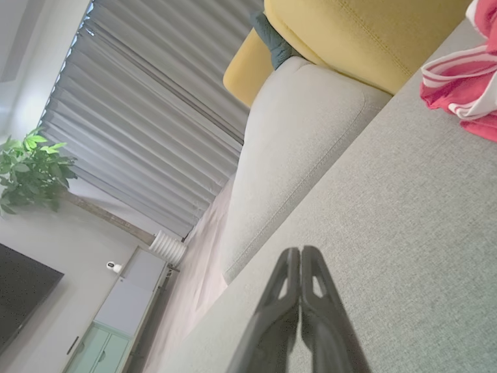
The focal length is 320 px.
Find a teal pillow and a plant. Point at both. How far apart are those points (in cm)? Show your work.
Teal pillow: at (280, 50), depth ≈ 219.9 cm
Plant: at (32, 170), depth ≈ 301.2 cm
Offset across the image ≈ 252.4 cm
Depth offset = 301.2 − 219.9 = 81.3 cm
Straight-line distance = √(offset across the image² + depth offset²) = √(252.4² + 81.3²) = 265.2 cm
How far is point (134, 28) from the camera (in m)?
3.202
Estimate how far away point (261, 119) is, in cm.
152.4
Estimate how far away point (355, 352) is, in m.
0.067
